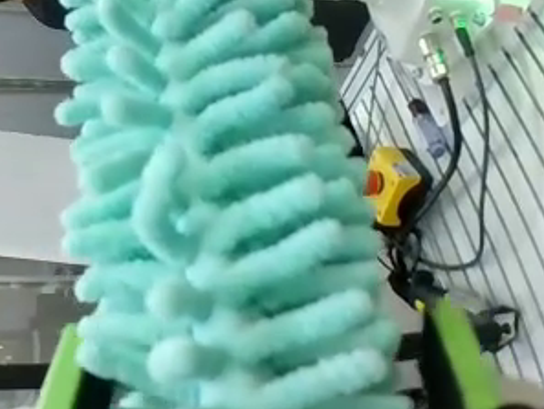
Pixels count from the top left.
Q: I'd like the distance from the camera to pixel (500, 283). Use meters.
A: About 0.648 meters from the camera.
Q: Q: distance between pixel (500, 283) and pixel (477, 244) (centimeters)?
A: roughly 5.2 centimeters
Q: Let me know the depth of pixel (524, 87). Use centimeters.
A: It's roughly 59.6 centimeters from the lens.
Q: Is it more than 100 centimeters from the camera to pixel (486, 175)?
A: no
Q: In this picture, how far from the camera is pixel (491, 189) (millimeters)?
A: Around 651 millimeters.
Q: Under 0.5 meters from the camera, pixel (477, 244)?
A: no
